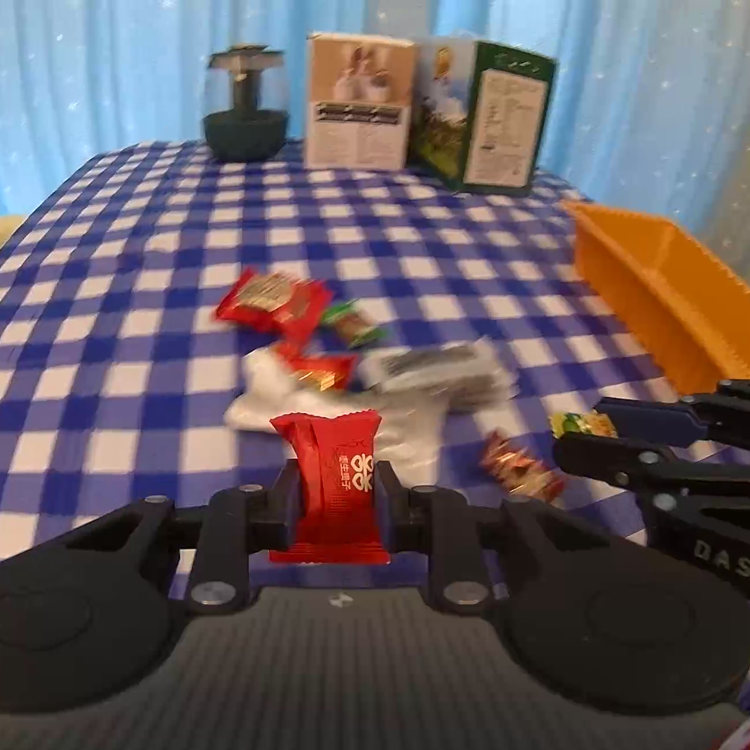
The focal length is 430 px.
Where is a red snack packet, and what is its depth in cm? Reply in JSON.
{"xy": [337, 529], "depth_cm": 13.9}
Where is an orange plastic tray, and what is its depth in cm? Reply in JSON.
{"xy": [702, 295], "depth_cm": 36.1}
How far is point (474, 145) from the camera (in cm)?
45.6
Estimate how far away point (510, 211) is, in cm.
46.0
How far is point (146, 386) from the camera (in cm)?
24.5
